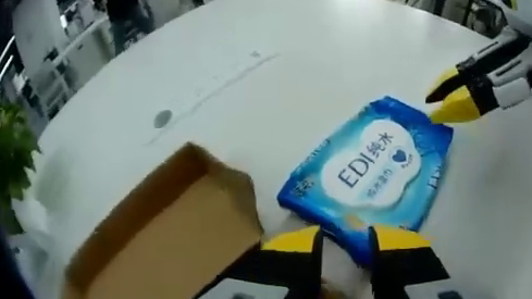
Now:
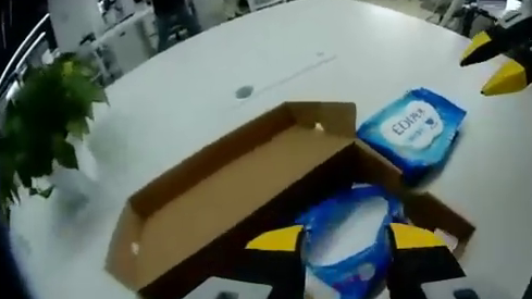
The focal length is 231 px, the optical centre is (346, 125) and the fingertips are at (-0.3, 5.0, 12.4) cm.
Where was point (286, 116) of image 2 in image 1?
[194, 163]
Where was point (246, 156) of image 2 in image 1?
[155, 221]
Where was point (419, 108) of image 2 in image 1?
[383, 132]
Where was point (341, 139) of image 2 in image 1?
[247, 225]
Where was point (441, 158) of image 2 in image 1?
[419, 217]
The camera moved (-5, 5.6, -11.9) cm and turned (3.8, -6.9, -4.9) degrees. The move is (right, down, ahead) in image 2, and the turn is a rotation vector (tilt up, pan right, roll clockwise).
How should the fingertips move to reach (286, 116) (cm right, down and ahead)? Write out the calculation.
Match in image 1: (194, 163)
Lens distortion: too large to triangulate
Depth by eye: about 34.9 cm
Right of the camera: about -9.3 cm
Down from the camera: about -1.4 cm
Offset = (right, down, depth) - fingertips = (-9.3, -1.4, 34.9) - (-0.3, 5.0, 12.4) = (-9.0, -6.4, 22.5) cm
If I closed now, would that point be between the fingertips? no
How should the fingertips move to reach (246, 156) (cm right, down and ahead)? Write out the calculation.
Match in image 1: (155, 221)
Lens distortion: too large to triangulate
Depth by eye: about 30.5 cm
Right of the camera: about -14.3 cm
Down from the camera: about 4.3 cm
Offset = (right, down, depth) - fingertips = (-14.3, 4.3, 30.5) - (-0.3, 5.0, 12.4) = (-14.0, -0.7, 18.1) cm
If I closed now, would that point be between the fingertips? no
